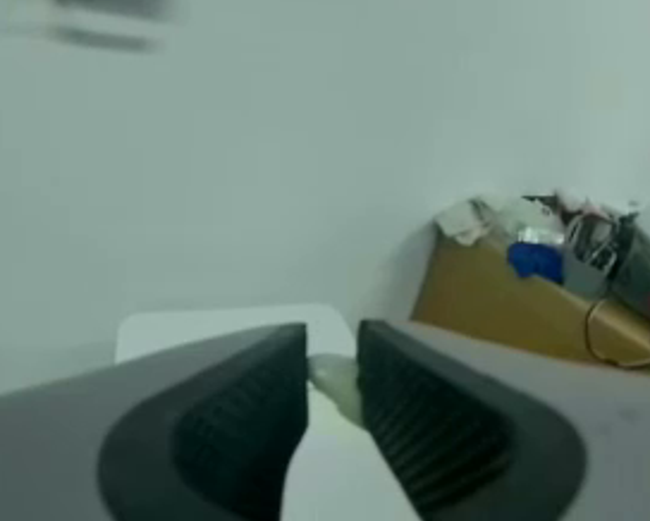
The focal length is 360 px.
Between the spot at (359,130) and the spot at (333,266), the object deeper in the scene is the spot at (333,266).
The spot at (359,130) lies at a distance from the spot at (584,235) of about 53.6 centimeters.
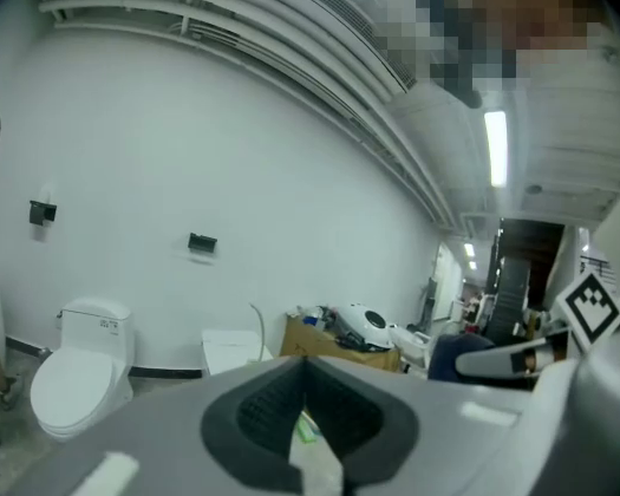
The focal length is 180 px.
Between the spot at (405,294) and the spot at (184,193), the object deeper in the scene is the spot at (405,294).
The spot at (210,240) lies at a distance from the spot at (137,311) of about 71.6 centimeters.
